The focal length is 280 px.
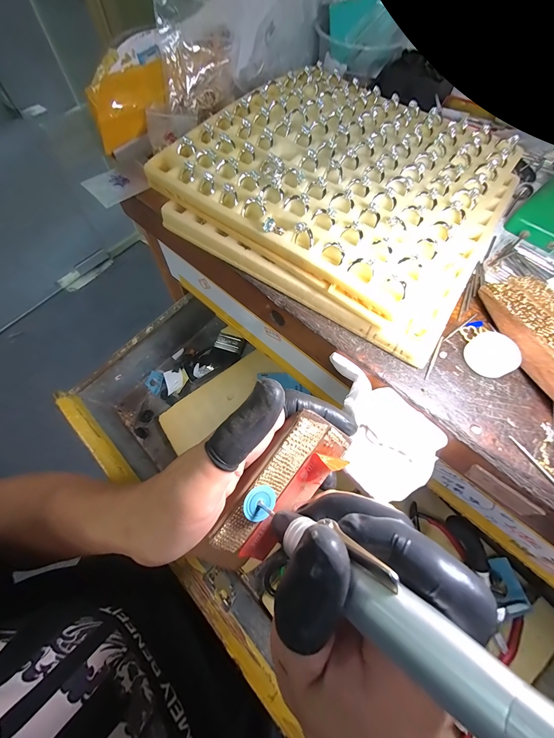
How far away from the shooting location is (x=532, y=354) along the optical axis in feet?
0.644

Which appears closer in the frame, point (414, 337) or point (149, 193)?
point (414, 337)

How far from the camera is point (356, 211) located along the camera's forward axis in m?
0.226

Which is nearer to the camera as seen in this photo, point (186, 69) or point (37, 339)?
point (186, 69)

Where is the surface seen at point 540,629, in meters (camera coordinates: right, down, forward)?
(0.320, 0.316, 0.341)

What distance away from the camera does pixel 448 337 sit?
221 millimetres

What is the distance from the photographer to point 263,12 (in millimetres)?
304

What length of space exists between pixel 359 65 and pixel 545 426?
44.4 cm

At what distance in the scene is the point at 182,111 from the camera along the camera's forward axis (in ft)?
0.960

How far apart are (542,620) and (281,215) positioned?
21.78 inches

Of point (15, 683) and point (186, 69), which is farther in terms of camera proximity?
point (186, 69)

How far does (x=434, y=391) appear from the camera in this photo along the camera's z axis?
0.660 feet

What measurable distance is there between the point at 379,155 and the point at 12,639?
460mm

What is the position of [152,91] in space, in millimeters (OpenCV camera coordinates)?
(-123, -275, 278)

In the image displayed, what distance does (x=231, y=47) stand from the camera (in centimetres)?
29.7

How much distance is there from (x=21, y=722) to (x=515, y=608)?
0.450 metres

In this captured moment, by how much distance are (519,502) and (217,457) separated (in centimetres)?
20.9

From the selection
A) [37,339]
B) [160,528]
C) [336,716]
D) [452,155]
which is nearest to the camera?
[336,716]

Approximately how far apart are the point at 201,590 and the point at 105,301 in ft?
4.790

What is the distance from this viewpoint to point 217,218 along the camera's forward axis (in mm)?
230

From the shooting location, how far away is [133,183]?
0.958ft

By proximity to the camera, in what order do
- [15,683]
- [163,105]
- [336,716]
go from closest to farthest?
[336,716], [15,683], [163,105]

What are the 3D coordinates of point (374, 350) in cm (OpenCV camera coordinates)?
(7.4, -1.4, 21.4)
